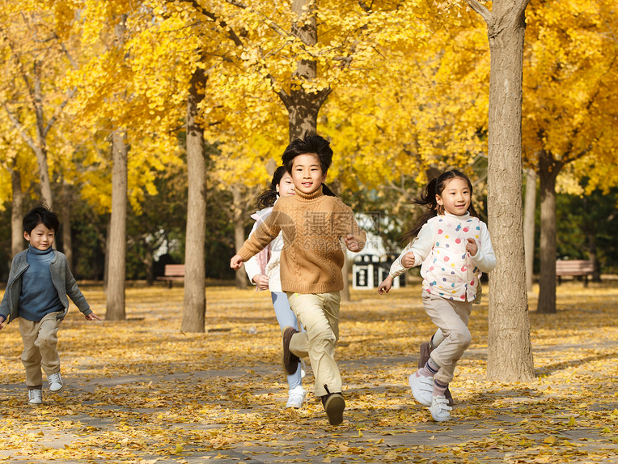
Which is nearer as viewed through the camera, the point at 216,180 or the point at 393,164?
the point at 393,164

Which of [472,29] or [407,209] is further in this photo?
[407,209]

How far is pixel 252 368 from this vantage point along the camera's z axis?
18.6m

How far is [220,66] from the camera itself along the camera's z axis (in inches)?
979

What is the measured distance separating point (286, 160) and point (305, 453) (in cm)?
284

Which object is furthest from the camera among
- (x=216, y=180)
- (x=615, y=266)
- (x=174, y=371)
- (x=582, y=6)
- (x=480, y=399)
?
(x=615, y=266)

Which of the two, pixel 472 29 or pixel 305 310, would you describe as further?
pixel 472 29

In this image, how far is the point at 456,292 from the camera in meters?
11.6

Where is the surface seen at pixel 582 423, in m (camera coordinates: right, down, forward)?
(1.89, 1.33, 10.98)

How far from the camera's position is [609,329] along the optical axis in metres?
28.0

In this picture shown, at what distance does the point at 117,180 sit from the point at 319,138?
2152 cm

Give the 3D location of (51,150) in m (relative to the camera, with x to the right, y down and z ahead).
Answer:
(-6.89, -2.18, 42.48)

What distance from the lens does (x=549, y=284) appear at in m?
35.1

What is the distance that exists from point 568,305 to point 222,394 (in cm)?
2747

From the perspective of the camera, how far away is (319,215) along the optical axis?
11017mm

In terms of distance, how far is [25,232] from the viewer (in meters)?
13.9

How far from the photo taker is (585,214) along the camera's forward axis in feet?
235

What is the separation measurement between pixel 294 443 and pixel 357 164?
33337 millimetres

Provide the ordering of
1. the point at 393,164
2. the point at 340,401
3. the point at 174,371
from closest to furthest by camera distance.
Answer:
the point at 340,401 < the point at 174,371 < the point at 393,164

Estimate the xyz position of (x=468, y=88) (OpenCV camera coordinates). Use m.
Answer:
(3.35, -3.01, 33.33)

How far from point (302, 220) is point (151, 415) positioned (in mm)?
2316

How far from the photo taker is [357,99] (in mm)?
39258

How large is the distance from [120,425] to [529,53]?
22514 mm
